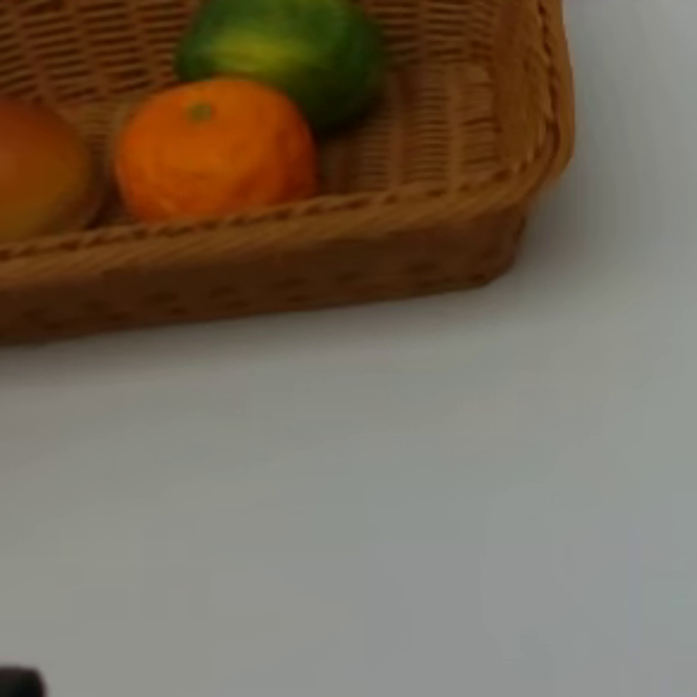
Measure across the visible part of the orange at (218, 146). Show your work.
Actual size ~ 7.2 cm
Opposite edges: (116, 161), (310, 133)
Apparent size = sqrt((310 - 116)**2 + (161 - 133)**2) = 196 px
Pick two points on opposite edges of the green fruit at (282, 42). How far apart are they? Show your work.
Actual size ~ 7.7 cm
Opposite edges: (199, 11), (383, 80)
Apparent size = sqrt((383 - 199)**2 + (80 - 11)**2) = 197 px
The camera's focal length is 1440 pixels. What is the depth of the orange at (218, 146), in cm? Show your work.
Depth = focal length * actual size / apparent size = 1440 * 7.2 / 196 = 52.9 cm
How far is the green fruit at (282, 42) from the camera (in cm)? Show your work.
Depth = focal length * actual size / apparent size = 1440 * 7.7 / 197 = 56.3 cm
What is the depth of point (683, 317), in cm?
52.5
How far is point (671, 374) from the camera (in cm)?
50.7
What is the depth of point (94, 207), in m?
0.573
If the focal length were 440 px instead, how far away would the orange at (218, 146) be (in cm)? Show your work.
Depth = focal length * actual size / apparent size = 440 * 7.2 / 196 = 16.2 cm
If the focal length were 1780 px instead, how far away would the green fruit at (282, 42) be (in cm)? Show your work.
Depth = focal length * actual size / apparent size = 1780 * 7.7 / 197 = 69.6 cm
